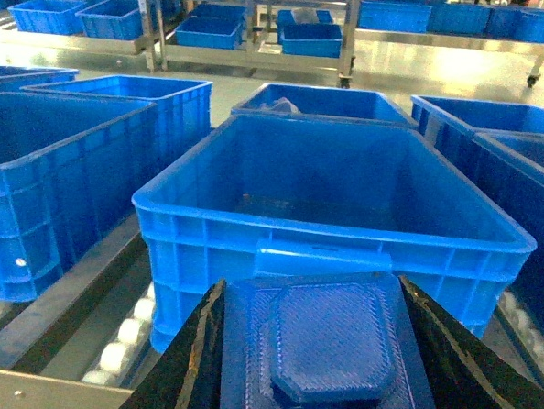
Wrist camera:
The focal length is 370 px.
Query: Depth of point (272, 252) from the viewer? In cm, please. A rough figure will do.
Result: The depth is 27 centimeters.
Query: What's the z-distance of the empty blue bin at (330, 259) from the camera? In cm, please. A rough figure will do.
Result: Maybe 27 centimeters.
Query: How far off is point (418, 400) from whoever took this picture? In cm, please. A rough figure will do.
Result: Estimated at 7 centimeters.
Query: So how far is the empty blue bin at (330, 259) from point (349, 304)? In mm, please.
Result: They're about 189 millimeters apart.
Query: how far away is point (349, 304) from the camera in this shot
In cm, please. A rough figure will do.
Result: Depth: 8 centimeters.
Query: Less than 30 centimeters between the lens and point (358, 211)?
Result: Nope.
